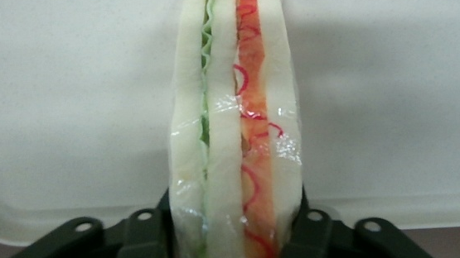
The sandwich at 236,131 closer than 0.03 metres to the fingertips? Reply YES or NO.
NO
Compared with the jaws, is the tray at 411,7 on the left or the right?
Right
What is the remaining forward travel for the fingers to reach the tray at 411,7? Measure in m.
~0.030 metres
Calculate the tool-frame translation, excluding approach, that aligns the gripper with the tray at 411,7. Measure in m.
Right 0.094 metres, then up 0.092 metres
